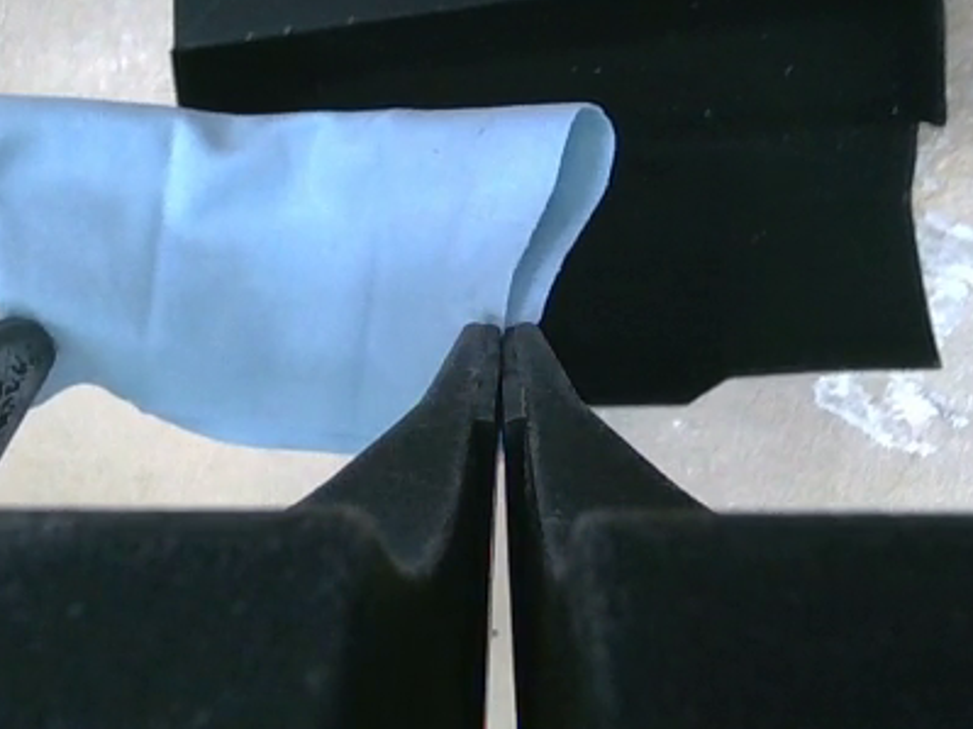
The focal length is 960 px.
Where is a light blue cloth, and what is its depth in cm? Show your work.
Position in the image: (267, 279)
Opposite edges: (277, 446), (283, 114)
Span in the image = sqrt((283 - 277)**2 + (446 - 114)**2) = 332 px
True span ~ 6.2 cm
Depth = focal length * true span / span in the image = 960 * 6.2 / 332 = 17.9 cm
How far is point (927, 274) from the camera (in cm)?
22.6
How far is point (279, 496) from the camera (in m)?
0.272
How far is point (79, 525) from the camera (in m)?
0.034
